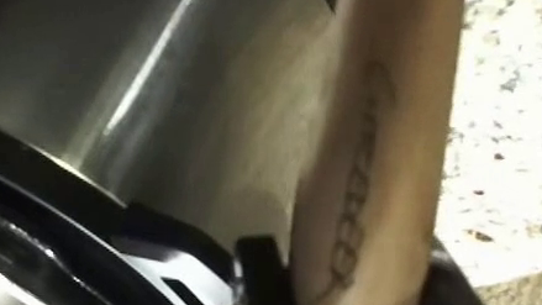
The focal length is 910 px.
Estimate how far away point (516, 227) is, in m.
0.52
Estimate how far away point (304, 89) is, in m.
0.37
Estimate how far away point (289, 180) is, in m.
0.36
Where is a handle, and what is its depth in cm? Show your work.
Location: (372, 173)
Endpoints: (337, 69), (453, 86)
Apparent size = √((453 - 337)² + (86 - 69)²) = 117 px
True size ≈ 1.9 cm
Depth = focal length × true size / apparent size = 910 × 1.9 / 117 = 14.8 cm
